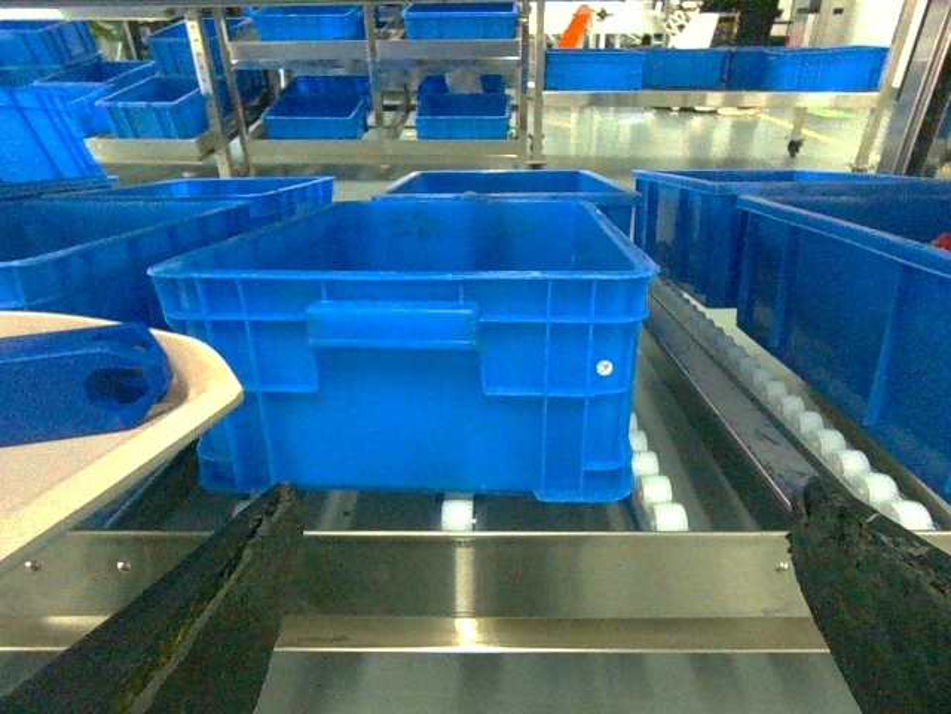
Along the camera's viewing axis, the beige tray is 247 mm out.
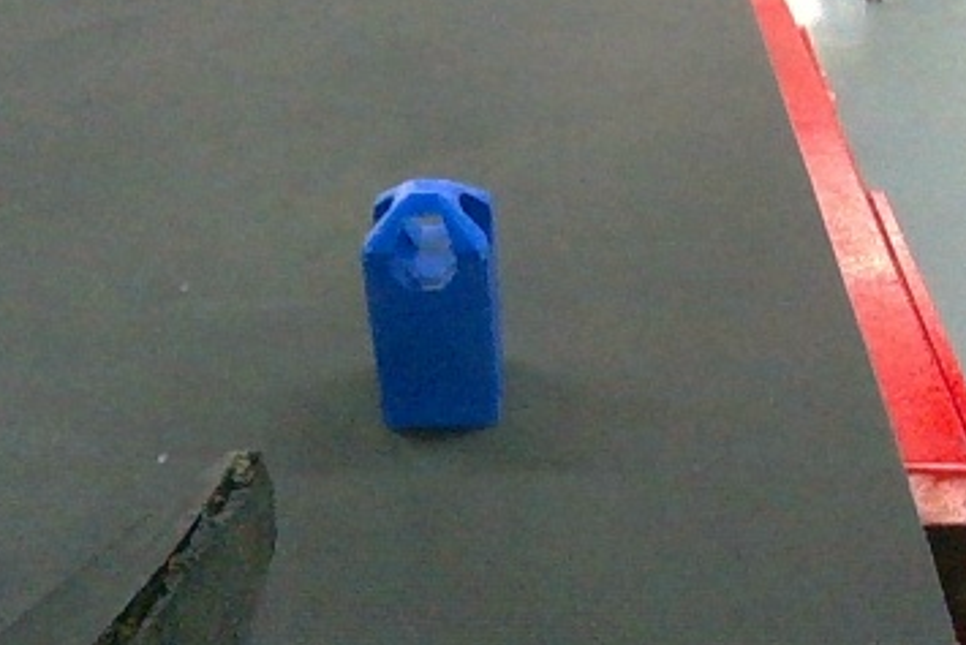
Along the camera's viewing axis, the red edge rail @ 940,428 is 439 mm out.
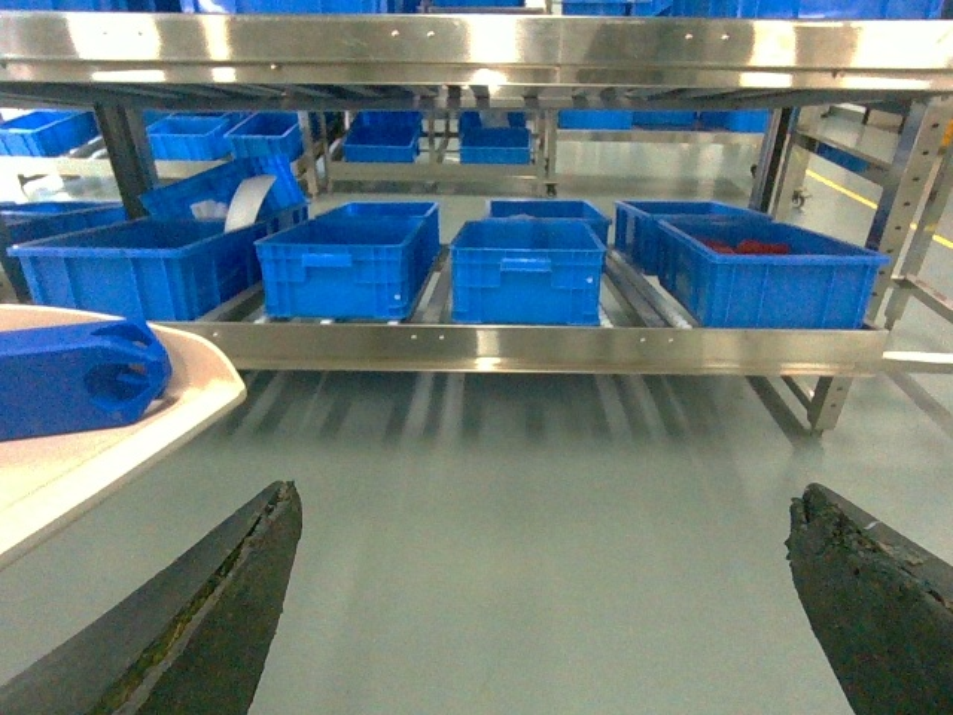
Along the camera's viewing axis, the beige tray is 262 mm out.
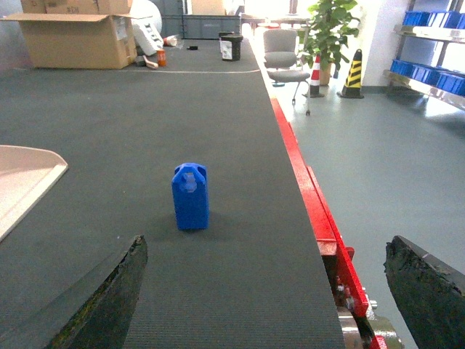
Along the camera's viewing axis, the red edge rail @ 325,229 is 438 mm out.
